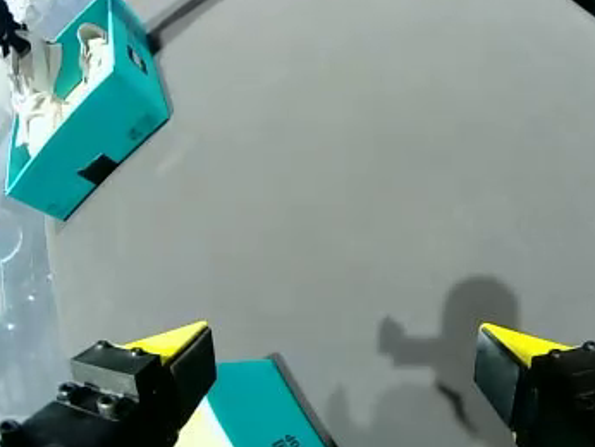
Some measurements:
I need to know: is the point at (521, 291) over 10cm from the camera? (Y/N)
Y
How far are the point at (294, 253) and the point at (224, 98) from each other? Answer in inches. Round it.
Estimated: 10in.
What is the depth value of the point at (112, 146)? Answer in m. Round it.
About 0.53m.
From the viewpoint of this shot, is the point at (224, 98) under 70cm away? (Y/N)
Y
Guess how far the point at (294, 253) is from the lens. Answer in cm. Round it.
That's 40cm.
